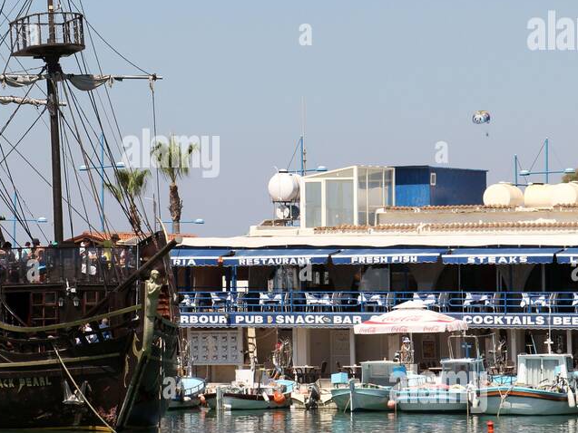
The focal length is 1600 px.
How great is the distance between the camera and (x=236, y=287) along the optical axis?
78.6 metres

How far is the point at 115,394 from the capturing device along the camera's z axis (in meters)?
49.2

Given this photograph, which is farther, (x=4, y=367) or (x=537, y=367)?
(x=537, y=367)

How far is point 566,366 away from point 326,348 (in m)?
15.8

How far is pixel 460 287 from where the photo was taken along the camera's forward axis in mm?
75220

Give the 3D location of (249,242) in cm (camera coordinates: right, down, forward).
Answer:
(-194, 126, 7765)

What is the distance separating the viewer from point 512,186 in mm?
78819

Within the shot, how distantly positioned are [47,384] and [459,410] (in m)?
18.5

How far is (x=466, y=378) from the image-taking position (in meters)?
62.8

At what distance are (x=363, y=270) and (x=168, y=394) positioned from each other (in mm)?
25577

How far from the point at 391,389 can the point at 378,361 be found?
504 cm

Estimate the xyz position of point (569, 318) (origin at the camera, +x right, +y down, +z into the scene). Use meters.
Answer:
(11.52, 4.20, 66.91)

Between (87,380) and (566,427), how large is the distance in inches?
681

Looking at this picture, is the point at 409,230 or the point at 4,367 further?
the point at 409,230

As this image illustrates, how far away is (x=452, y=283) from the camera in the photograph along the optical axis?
2973 inches

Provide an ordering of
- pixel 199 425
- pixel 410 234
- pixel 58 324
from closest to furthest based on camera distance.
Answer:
1. pixel 58 324
2. pixel 199 425
3. pixel 410 234

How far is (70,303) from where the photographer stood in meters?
49.7

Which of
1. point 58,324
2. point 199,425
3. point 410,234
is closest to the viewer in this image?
point 58,324

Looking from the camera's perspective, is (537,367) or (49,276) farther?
(537,367)

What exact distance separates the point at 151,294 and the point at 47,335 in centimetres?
370

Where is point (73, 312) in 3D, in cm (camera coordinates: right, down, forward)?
(-674, 300, 4965)

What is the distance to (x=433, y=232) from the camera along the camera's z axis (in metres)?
74.4

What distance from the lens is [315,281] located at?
78.0 m
